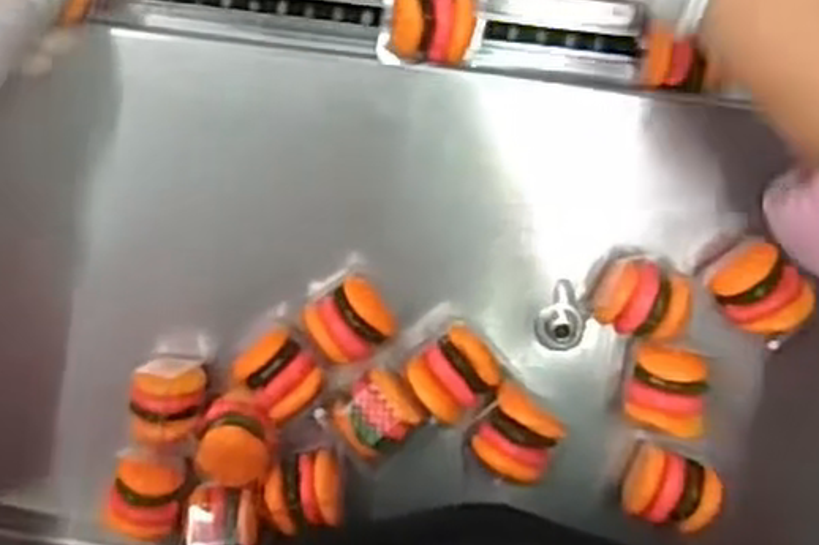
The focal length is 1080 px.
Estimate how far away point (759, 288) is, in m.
0.403
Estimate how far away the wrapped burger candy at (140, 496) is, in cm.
45.5
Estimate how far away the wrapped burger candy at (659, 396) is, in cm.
42.8
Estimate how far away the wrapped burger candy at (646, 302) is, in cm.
42.2
